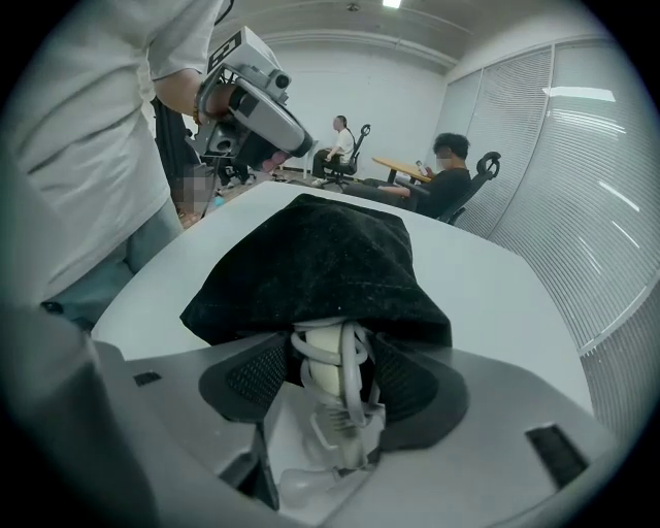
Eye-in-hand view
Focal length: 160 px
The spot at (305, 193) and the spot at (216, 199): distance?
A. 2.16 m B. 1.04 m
A
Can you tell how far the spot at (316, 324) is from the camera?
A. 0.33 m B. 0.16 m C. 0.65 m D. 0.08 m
D
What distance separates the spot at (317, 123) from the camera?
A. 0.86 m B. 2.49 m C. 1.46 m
B
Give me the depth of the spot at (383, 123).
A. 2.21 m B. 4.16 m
A
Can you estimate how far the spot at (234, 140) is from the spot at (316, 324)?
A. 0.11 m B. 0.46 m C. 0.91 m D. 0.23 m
D
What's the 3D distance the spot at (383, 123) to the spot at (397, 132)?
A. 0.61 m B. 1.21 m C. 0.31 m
C
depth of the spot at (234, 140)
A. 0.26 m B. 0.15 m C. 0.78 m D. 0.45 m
B
